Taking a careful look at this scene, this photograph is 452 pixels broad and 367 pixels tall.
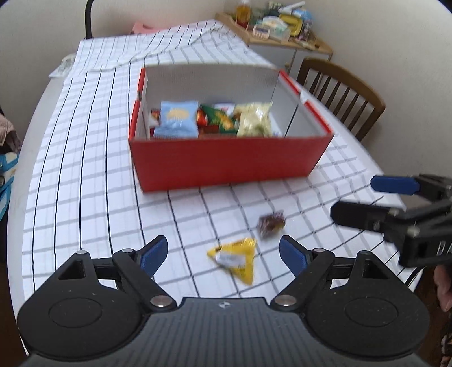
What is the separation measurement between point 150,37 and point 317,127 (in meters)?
0.79

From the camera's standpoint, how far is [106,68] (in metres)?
0.51

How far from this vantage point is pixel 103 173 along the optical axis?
314mm

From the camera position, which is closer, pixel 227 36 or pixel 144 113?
pixel 144 113

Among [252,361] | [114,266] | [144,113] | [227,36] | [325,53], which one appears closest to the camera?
[252,361]

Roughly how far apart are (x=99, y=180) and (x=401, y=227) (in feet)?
1.25

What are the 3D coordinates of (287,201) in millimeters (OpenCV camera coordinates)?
(103, 22, 333)

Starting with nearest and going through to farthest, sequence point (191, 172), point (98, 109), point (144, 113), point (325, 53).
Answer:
point (191, 172)
point (144, 113)
point (98, 109)
point (325, 53)

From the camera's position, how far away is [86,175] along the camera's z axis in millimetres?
305

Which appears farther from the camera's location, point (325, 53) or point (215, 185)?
point (325, 53)

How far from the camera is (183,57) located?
614 millimetres

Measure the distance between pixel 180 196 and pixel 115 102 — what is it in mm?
315

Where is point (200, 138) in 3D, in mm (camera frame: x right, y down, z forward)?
(-26, -55, 231)

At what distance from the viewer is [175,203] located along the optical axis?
303 mm

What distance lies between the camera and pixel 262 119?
1.084 feet

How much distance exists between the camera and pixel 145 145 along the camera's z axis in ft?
0.73

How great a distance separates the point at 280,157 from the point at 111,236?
0.26 m

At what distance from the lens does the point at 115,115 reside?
0.40m

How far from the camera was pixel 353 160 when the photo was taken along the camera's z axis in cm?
42.3

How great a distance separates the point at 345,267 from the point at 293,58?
3.713 ft

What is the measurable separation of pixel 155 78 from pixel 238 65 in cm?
16.4

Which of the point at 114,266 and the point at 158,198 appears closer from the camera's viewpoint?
the point at 114,266

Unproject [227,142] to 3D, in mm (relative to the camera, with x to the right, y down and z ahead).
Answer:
(4, -53, 243)
